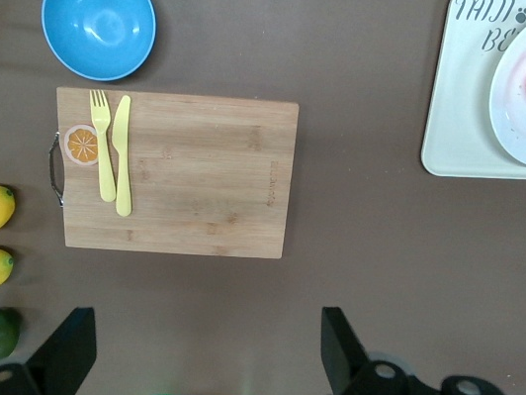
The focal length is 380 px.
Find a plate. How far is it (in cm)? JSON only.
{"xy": [512, 118], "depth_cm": 54.9}
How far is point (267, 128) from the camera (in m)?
0.532
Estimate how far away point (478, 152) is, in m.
0.561
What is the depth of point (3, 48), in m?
0.505
